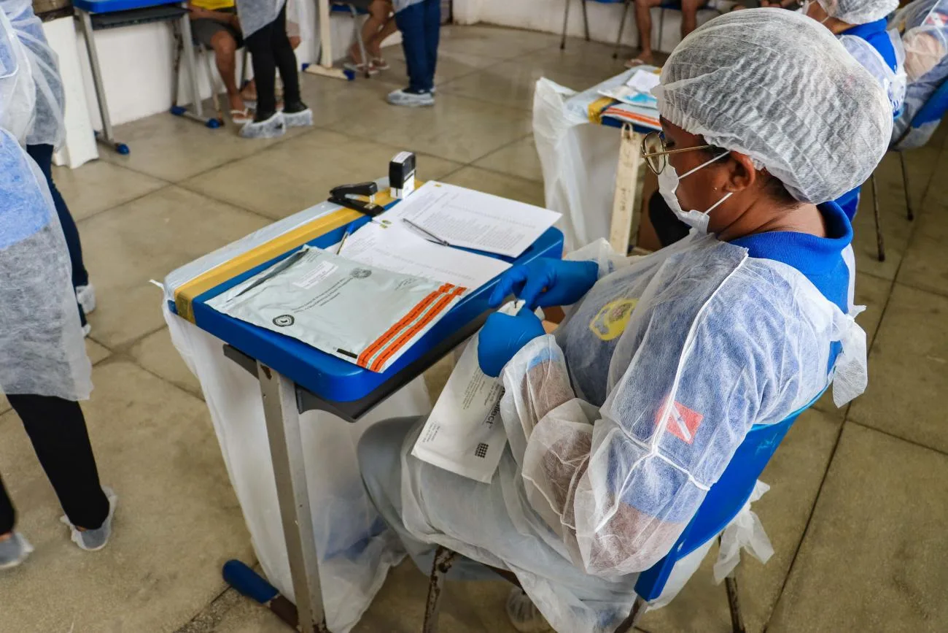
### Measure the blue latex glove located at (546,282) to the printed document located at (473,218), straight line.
~0.7 ft

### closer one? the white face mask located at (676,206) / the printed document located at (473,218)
the white face mask

